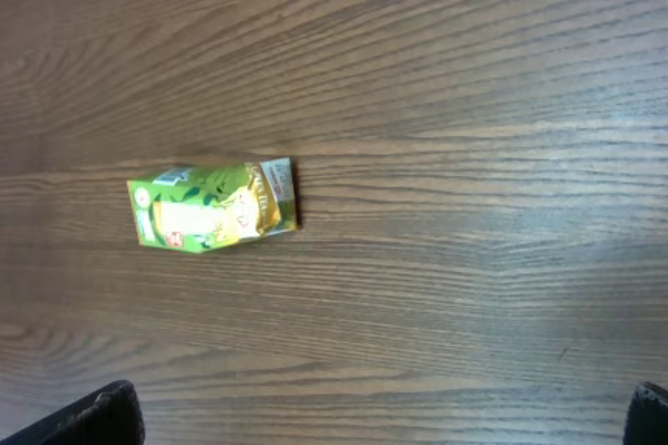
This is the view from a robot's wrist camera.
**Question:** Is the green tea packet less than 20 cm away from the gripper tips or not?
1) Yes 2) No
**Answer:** 2

